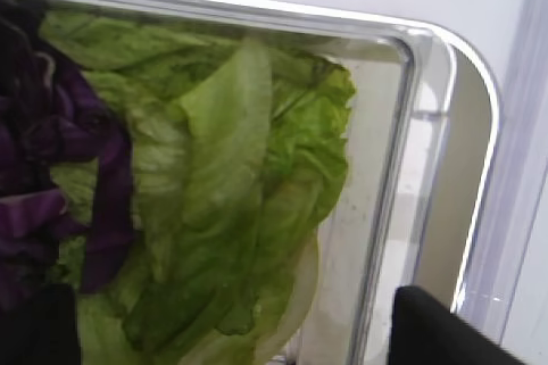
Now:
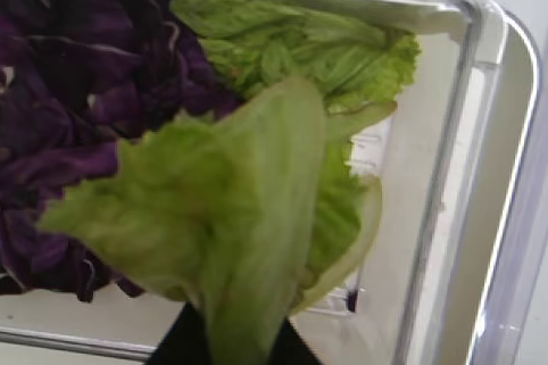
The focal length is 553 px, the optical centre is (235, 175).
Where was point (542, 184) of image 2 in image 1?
[506, 229]
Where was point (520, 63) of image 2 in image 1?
[474, 102]
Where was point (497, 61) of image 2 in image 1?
[443, 110]
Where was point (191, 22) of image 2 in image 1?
[70, 51]
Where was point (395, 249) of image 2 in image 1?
[336, 308]
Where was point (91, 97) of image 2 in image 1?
out of view
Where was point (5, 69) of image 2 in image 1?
out of view
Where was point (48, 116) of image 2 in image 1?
out of view
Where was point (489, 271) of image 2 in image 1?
hidden
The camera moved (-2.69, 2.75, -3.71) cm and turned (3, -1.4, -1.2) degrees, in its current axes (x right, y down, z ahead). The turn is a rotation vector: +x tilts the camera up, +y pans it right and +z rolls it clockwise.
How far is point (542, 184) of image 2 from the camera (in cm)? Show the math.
In image 1: (506, 229)
Lens distortion: small
With the camera's turn undone = (506, 229) rotated by (-3, 1.4, 1.2) degrees = (523, 265)
Parallax in y = 265 - 184 = 81 px
Pixels from centre = 265 - 175 = 90 px
Depth = (focal length * move down - pixels from centre * move ahead) / parallax = (553 * 2.75 - 90 * (-3.71)) / 81 = (1520.75 - (-333.9)) / 81 = 1854.65 / 81 = 22.9 cm
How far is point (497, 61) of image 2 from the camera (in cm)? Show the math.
In image 1: (443, 110)
Lens distortion: small
With the camera's turn undone = (443, 110) rotated by (-3, 1.4, 1.2) degrees = (459, 143)
Parallax in y = 143 - 61 = 82 px
Pixels from centre = 143 - 175 = -32 px
Depth = (focal length * move down - pixels from centre * move ahead) / parallax = (553 * 2.75 - (-32) * (-3.71)) / 82 = (1520.75 - 118.72) / 82 = 1402.03 / 82 = 17.1 cm
